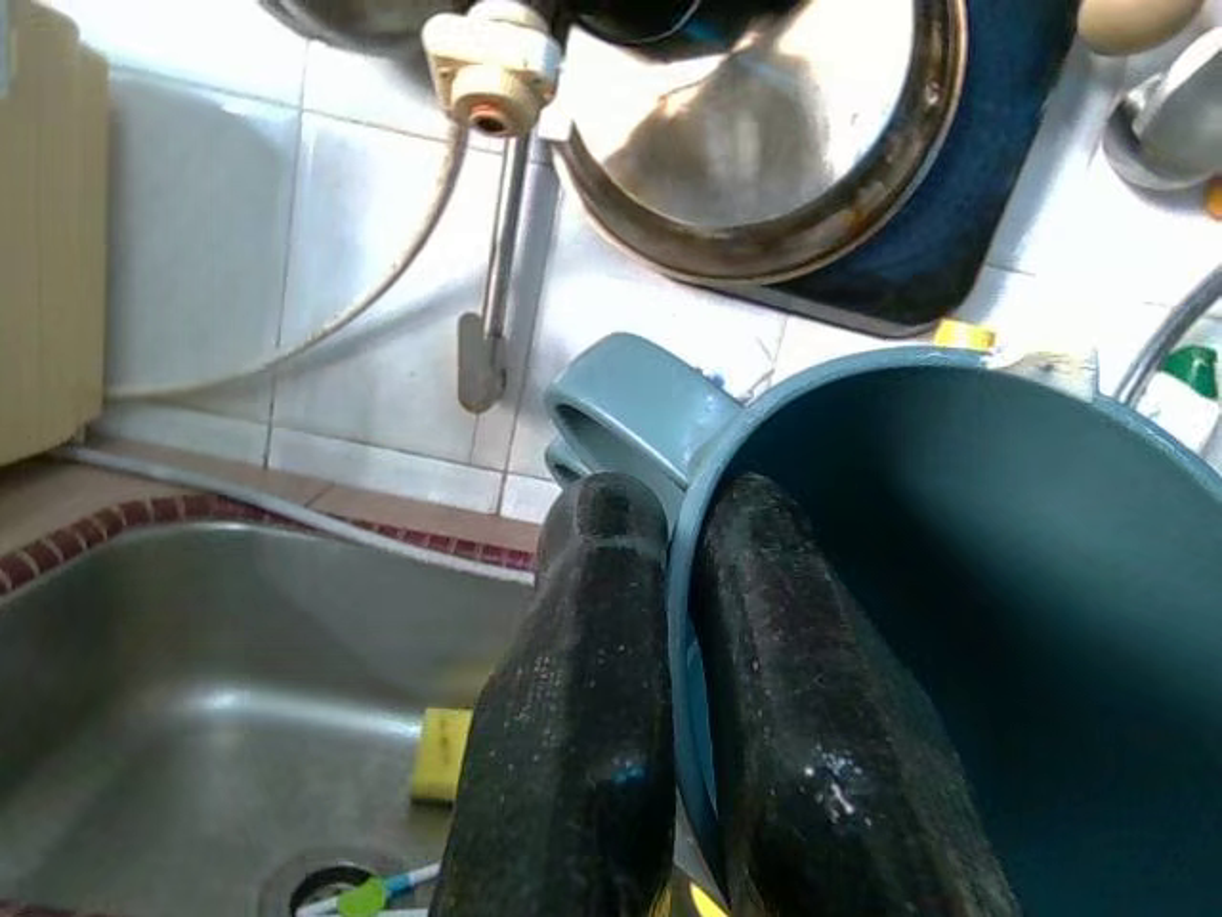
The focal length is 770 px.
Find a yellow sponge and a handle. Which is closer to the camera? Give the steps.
Yellow sponge: at (443, 736), depth ≈ 54.2 cm
Handle: at (634, 411), depth ≈ 9.0 cm
Comparison: 9.0 < 54.2
Closer: handle
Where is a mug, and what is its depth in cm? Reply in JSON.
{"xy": [1020, 530], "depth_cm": 10.0}
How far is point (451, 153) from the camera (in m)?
0.442
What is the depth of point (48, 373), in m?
0.494
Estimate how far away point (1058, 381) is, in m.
0.077
